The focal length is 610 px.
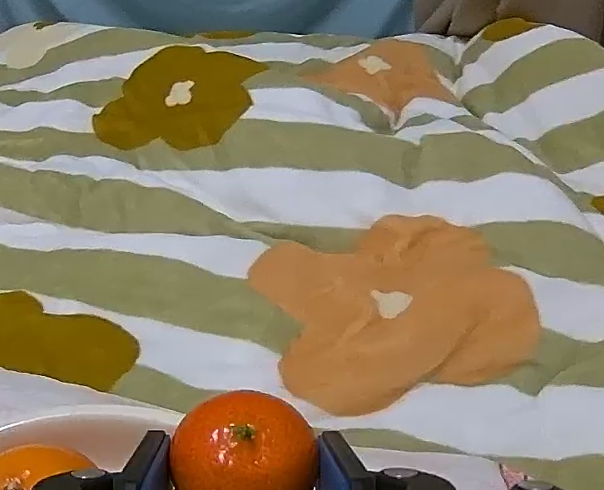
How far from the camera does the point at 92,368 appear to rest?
52.4cm

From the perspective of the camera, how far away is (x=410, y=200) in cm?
68.5

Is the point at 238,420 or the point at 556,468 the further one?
the point at 556,468

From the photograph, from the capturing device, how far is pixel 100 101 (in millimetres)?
919

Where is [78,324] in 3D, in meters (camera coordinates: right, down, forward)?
(-0.215, 0.076, 0.571)

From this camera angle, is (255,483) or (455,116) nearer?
(255,483)

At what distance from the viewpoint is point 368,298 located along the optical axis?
0.59m

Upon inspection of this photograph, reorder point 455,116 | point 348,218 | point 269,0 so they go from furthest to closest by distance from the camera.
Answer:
point 269,0, point 455,116, point 348,218

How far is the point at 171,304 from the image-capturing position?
1.911 feet

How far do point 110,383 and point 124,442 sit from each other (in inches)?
11.81

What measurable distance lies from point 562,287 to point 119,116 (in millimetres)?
646

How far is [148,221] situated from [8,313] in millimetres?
189

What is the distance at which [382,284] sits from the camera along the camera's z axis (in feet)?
1.97

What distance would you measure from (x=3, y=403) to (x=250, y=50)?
82.5 centimetres

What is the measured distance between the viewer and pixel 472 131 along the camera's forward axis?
2.419ft

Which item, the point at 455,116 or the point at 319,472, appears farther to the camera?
the point at 455,116

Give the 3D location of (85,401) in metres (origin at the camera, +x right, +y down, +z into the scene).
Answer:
(-0.114, 0.082, 0.307)

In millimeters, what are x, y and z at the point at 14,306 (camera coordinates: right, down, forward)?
(-302, 62, 603)

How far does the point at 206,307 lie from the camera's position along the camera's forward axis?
57.8cm

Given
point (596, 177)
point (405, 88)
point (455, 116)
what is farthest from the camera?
point (405, 88)

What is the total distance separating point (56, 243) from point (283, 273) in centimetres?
27.4

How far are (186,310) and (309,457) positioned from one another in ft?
1.54

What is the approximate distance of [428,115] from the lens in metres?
0.85
